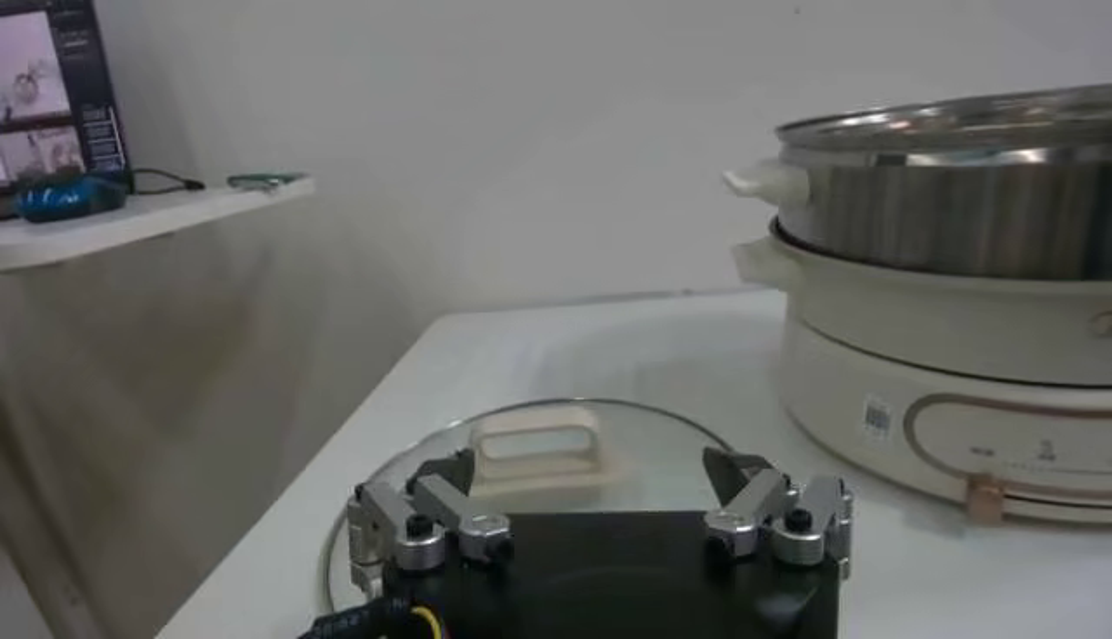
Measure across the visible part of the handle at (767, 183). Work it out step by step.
Actual size ≈ 5.2 cm
Edges: (727, 183), (808, 183)
Size in pixels = 808 - 727 = 81 px
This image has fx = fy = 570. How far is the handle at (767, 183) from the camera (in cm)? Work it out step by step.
Distance = focal length · actual size / size in pixels = 570 · 5.2 / 81 = 36.6 cm
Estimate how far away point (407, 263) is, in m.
0.795
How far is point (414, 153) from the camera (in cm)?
74.1
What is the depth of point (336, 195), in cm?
77.2
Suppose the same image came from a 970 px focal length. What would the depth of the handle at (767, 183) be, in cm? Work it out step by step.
Distance = focal length · actual size / size in pixels = 970 · 5.2 / 81 = 62.3 cm
